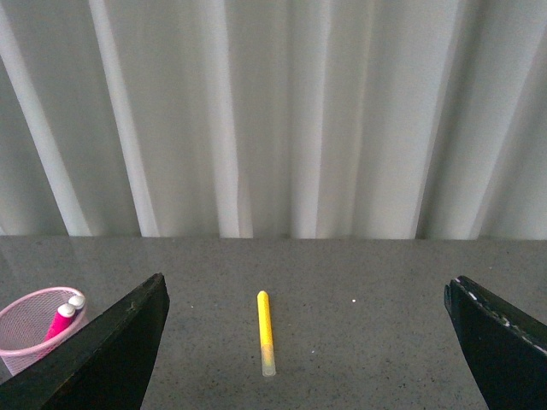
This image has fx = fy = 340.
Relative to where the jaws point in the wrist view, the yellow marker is 11.6 inches down.
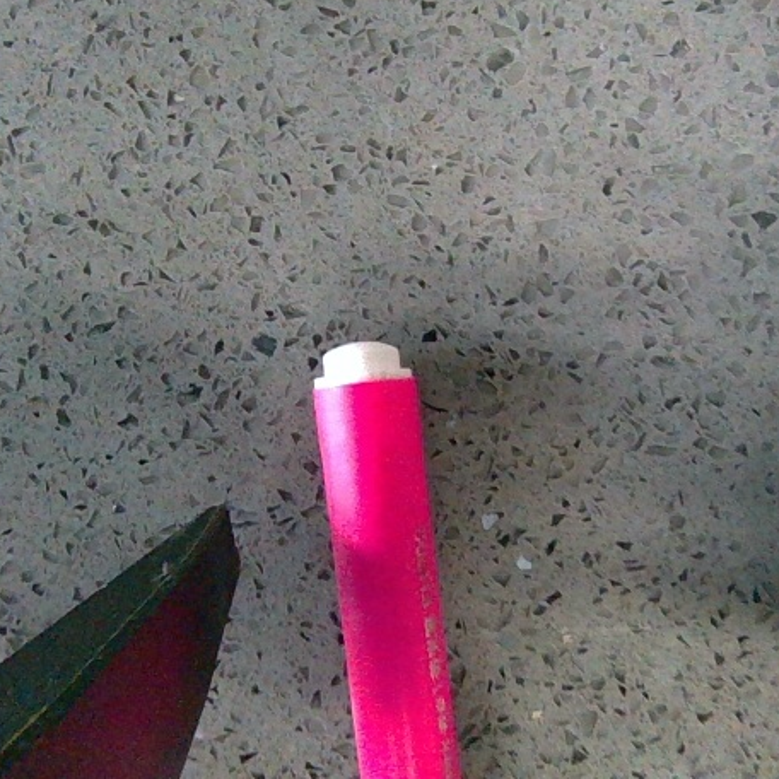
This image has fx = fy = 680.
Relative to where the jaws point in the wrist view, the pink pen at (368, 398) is 0.7 inches up.
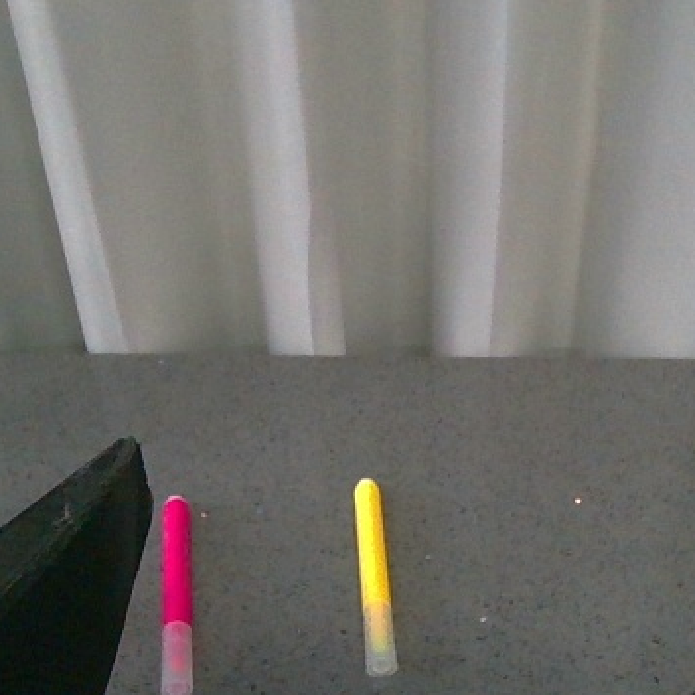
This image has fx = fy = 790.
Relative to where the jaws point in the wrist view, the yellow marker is 11.5 inches down.
